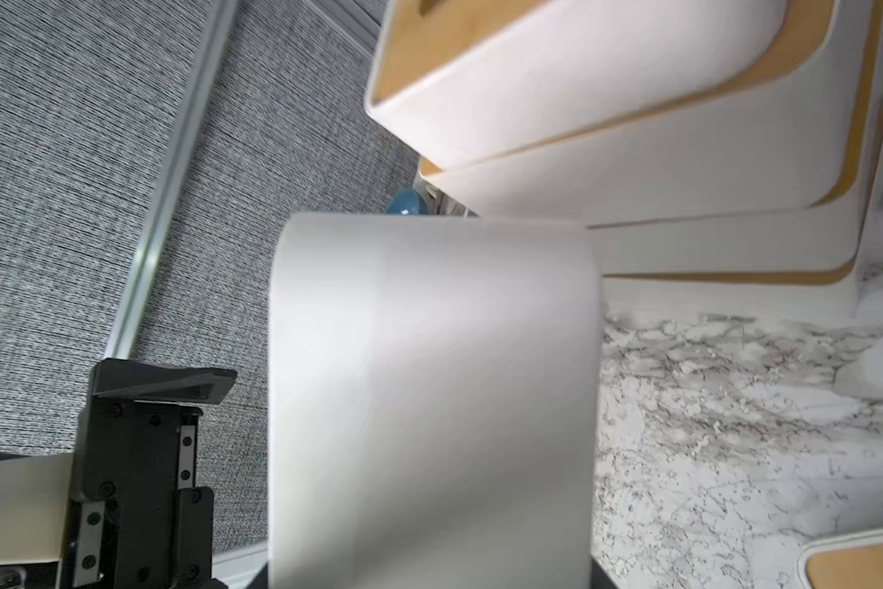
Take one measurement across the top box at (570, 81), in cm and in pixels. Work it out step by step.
Physical size ≈ 17.1 cm
Edge pixels: (369, 81), (722, 81)
Size in the image = 722 − 369 = 353 px
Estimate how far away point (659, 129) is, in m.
0.174
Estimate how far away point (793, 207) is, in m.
0.202
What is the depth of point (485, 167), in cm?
24.2
